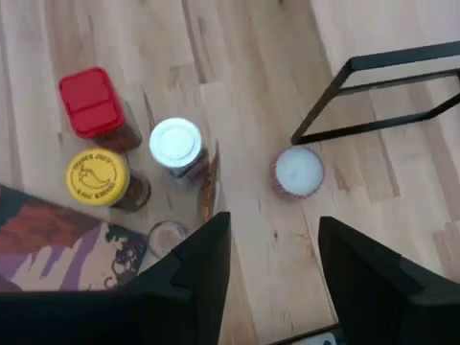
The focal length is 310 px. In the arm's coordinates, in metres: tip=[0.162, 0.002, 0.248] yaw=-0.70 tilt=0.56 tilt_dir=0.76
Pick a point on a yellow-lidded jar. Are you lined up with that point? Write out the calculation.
Yellow-lidded jar: pixel (103, 183)
Spot straight below the gripper: (241, 233)
Error right in the image ≈ -0.119 m
Error up in the image ≈ 0.039 m
Image right, in the arm's axes = (cos(yaw), sin(yaw)) = (cos(-0.70), sin(-0.70)) = (0.765, -0.644)
Image up, in the arm's axes = (-sin(yaw), cos(yaw)) = (0.644, 0.765)
Move = error right · image right + error up · image up = -0.119 · (0.765, -0.644) + 0.039 · (0.644, 0.765) = (-0.066, 0.106) m
Target = tip + move = (0.162, 0.002) + (-0.066, 0.106) = (0.096, 0.108) m
Length of the move = √((-0.066)² + 0.106²) = 0.125 m
Lined up (within 0.02 m)? 0.125 ≥ 0.02, so no
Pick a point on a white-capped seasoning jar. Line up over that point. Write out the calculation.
White-capped seasoning jar: pixel (179, 151)
Spot straight below the gripper: (241, 233)
Error right in the image ≈ -0.058 m
Error up in the image ≈ 0.067 m
Image right, in the arm's axes = (cos(yaw), sin(yaw)) = (cos(-0.70), sin(-0.70)) = (0.765, -0.644)
Image up, in the arm's axes = (-sin(yaw), cos(yaw)) = (0.644, 0.765)
Move = error right · image right + error up · image up = -0.058 · (0.765, -0.644) + 0.067 · (0.644, 0.765) = (-0.001, 0.089) m
Target = tip + move = (0.162, 0.002) + (-0.001, 0.089) = (0.161, 0.091) m
Length of the move = √((-0.001)² + 0.089²) = 0.089 m
Lined up before moving (within 0.02 m)? 0.089 ≥ 0.02, so no
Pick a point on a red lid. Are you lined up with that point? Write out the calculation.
Red lid: pixel (91, 103)
Spot straight below the gripper: (241, 233)
Error right in the image ≈ -0.147 m
Error up in the image ≈ 0.119 m
Image right, in the arm's axes = (cos(yaw), sin(yaw)) = (cos(-0.70), sin(-0.70)) = (0.765, -0.644)
Image up, in the arm's axes = (-sin(yaw), cos(yaw)) = (0.644, 0.765)
Move = error right · image right + error up · image up = -0.147 · (0.765, -0.644) + 0.119 · (0.644, 0.765) = (-0.036, 0.186) m
Target = tip + move = (0.162, 0.002) + (-0.036, 0.186) = (0.126, 0.188) m
Length of the move = √((-0.036)² + 0.186²) = 0.189 m
Lined up (within 0.02 m)? 0.189 ≥ 0.02, so no
